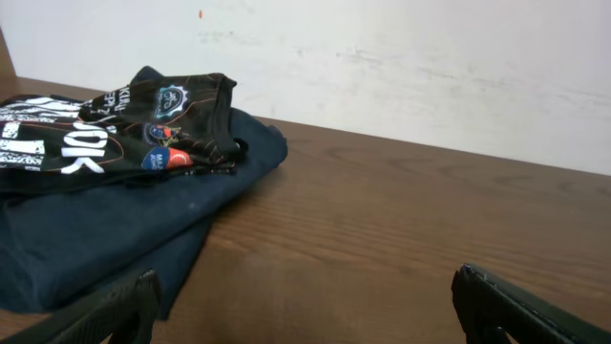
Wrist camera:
<question>Which one's nearer, the surface at column 170, row 165 or the surface at column 337, row 103?</question>
<answer>The surface at column 170, row 165</answer>
<question>the camera and the surface at column 228, row 302 more than 19 inches apart? Answer yes or no.</question>
<answer>No</answer>
<question>Estimate how far from the lens the surface at column 431, row 154 is. [inches]</question>
<answer>23.6 inches</answer>
